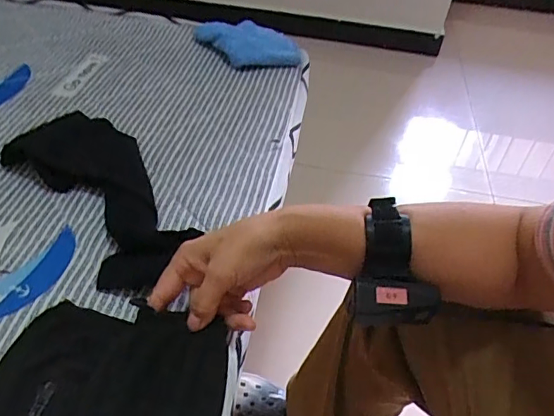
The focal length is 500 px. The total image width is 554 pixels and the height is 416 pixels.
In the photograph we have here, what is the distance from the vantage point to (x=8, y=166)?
0.539 m

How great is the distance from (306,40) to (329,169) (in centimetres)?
95.7

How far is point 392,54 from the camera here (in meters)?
2.125

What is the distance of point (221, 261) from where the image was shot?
0.367 metres

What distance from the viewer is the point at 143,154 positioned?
56.8 centimetres

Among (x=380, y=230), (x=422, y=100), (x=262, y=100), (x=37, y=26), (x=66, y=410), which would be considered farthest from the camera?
(x=422, y=100)

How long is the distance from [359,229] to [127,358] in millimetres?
204

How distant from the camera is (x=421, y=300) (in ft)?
1.303

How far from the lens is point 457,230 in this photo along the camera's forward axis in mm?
402

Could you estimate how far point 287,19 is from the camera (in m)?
2.257

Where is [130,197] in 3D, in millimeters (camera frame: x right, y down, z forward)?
(-147, -11, 493)

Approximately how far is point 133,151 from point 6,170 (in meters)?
0.139

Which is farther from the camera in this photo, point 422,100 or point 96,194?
point 422,100

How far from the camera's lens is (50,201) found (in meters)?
0.506

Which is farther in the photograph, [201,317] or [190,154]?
[190,154]

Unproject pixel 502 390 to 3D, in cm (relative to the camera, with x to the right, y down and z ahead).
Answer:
(18.7, 15.2, 41.5)

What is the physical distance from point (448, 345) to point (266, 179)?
0.828 ft

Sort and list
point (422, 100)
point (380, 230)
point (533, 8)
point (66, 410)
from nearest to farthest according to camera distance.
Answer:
point (66, 410) < point (380, 230) < point (422, 100) < point (533, 8)

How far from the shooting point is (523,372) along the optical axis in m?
0.415

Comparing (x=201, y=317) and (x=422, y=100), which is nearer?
(x=201, y=317)

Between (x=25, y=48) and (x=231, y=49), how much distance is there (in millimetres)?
319

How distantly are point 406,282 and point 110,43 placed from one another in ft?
2.093

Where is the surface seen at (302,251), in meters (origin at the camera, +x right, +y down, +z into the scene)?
(0.021, 0.035, 0.402)
